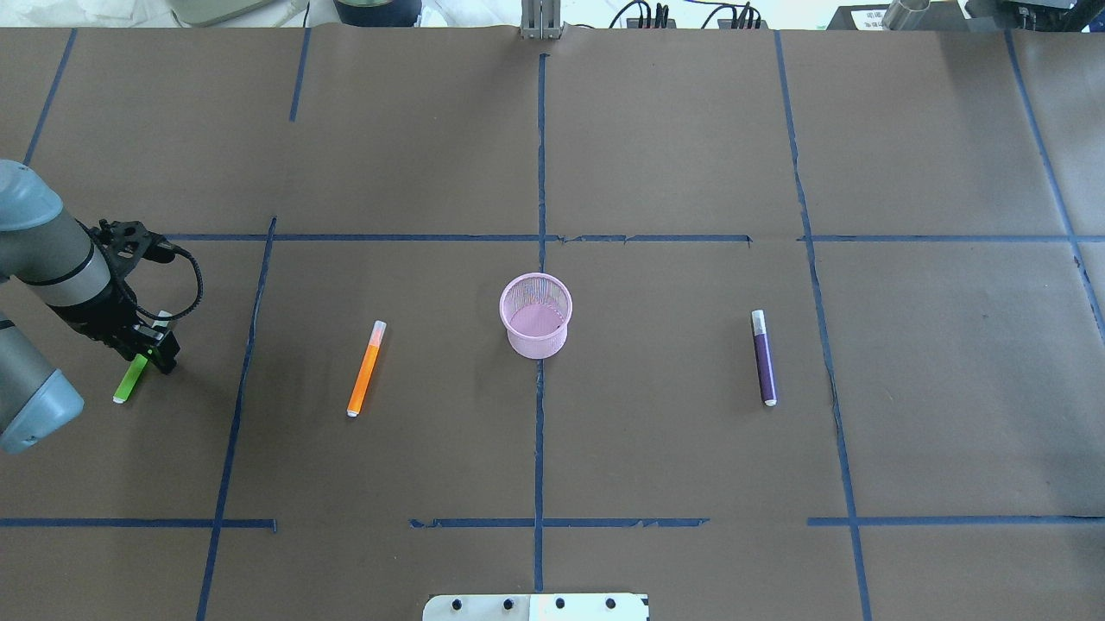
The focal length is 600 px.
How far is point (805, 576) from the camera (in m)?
0.736
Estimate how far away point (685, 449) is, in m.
0.791
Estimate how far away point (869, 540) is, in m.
0.755
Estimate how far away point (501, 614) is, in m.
0.707
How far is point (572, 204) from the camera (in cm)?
92.0
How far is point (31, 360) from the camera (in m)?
0.575
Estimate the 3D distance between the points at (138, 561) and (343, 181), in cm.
57.1
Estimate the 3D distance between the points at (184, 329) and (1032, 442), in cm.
115.7
